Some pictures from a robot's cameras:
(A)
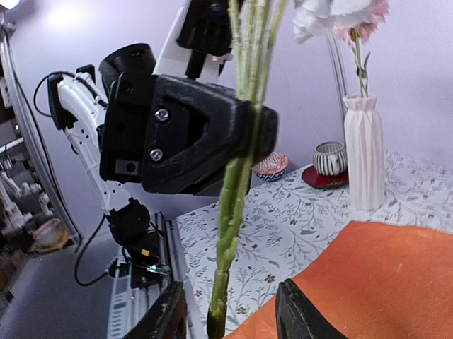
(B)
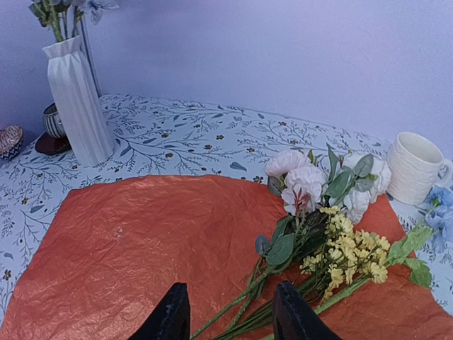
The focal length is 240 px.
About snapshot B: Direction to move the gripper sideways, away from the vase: right.
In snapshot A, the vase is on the right.
